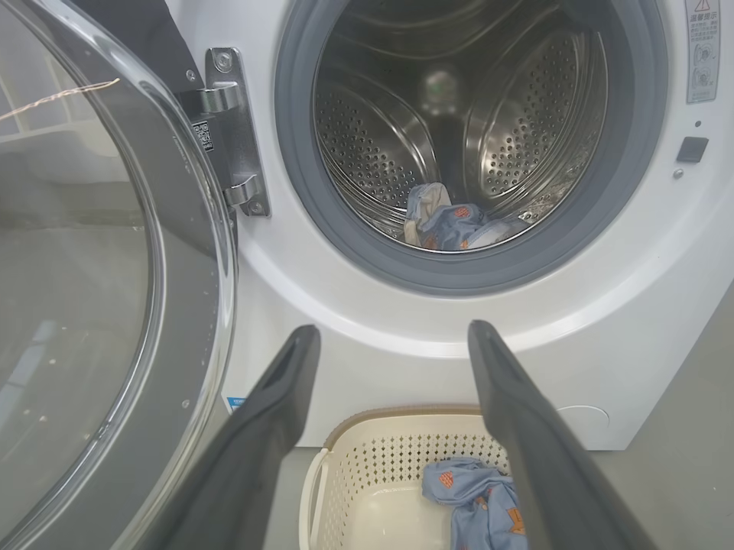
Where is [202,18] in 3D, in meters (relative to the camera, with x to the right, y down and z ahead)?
(-0.122, -0.191, 0.279)

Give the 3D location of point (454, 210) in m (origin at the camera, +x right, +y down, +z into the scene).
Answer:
(0.124, -0.091, 0.518)

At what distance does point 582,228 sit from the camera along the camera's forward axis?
0.35m

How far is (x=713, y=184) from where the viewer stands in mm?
300

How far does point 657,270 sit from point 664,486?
1.212 ft

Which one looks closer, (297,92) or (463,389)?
(297,92)

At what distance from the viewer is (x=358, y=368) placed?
0.46m

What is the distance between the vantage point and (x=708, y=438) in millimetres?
540

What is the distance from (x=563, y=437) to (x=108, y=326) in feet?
0.93

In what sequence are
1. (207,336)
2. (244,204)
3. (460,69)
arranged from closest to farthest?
(207,336) → (244,204) → (460,69)

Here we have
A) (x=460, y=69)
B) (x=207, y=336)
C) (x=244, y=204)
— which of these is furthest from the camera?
(x=460, y=69)

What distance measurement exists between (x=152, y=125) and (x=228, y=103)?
135 mm

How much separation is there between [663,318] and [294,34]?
451 millimetres

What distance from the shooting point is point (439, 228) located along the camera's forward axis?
524 mm

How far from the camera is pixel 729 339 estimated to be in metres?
0.71

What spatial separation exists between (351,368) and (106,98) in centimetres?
35.8

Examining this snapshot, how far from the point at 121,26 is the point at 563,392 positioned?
0.53m

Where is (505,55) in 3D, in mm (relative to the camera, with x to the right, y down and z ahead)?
(201, -322, 518)

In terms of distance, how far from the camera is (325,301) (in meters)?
0.43

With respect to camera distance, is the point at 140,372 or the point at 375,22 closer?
the point at 140,372

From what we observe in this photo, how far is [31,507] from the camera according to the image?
232 millimetres

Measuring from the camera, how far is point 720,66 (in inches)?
10.03

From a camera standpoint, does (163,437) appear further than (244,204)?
No
